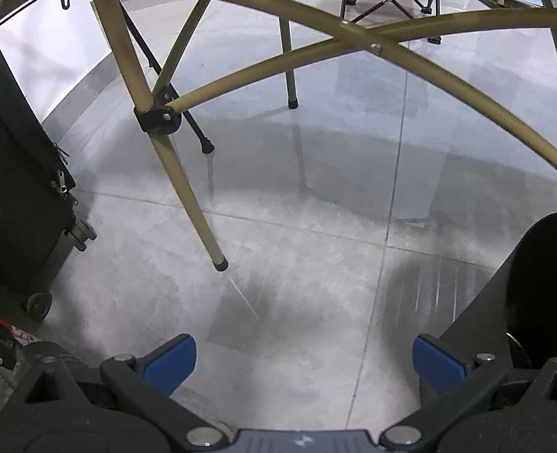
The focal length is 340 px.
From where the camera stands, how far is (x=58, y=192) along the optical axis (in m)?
0.53

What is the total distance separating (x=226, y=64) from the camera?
3.093 ft

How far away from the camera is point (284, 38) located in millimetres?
614

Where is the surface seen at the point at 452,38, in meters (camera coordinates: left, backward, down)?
(-0.585, -0.942, -0.676)

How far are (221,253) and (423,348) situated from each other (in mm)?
445

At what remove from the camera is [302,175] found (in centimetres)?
64.6

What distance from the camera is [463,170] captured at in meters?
0.61

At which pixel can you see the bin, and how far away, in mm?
(479, 314), 238 mm

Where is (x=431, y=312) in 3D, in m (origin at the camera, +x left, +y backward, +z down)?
(-0.230, -0.464, 0.127)

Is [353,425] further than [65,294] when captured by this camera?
No

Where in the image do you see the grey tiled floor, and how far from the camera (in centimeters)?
(306, 205), 60.4 centimeters

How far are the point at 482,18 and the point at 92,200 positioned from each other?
30.90 inches

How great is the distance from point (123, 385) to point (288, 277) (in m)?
0.46

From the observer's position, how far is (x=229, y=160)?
0.70m

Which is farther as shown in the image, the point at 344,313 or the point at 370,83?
the point at 370,83

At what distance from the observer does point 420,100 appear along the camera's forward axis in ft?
2.44

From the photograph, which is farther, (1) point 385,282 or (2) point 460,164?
(2) point 460,164

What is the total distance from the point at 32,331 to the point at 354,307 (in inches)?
24.92

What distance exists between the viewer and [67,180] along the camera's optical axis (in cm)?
55.0
